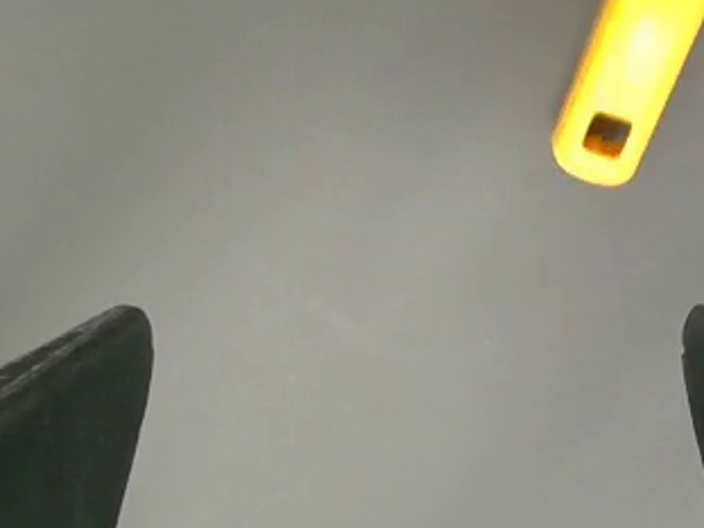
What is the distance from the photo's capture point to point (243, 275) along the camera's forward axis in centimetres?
27.6

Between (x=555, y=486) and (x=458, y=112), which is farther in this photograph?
(x=555, y=486)

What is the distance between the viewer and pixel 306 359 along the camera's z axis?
0.943 ft

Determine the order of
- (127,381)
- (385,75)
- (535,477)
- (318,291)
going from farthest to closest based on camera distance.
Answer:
(535,477), (318,291), (385,75), (127,381)

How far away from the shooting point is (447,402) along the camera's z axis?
0.293 meters

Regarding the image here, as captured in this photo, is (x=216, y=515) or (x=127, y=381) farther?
(x=216, y=515)

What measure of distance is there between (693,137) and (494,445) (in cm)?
12.1

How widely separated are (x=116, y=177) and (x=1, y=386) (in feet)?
0.527

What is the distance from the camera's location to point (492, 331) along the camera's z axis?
0.282 meters

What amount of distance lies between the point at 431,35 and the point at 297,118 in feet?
0.147

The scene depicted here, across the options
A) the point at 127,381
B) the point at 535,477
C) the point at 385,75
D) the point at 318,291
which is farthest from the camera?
the point at 535,477

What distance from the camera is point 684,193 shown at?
0.855 feet

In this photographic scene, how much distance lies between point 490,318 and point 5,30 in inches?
6.42

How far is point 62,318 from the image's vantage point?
0.283 m

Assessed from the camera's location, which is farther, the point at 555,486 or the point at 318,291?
the point at 555,486

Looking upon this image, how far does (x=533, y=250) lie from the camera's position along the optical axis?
270mm

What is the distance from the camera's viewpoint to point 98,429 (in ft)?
0.428

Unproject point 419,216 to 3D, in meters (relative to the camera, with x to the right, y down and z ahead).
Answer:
(0.021, -0.014, 0.266)

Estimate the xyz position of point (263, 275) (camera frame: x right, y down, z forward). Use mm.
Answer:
(-26, 3, 275)

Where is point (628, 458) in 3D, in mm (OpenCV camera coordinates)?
(95, 67, 301)

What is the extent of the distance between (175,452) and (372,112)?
0.435 feet

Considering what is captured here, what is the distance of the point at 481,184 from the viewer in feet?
0.857

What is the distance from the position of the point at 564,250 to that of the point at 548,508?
0.099 metres
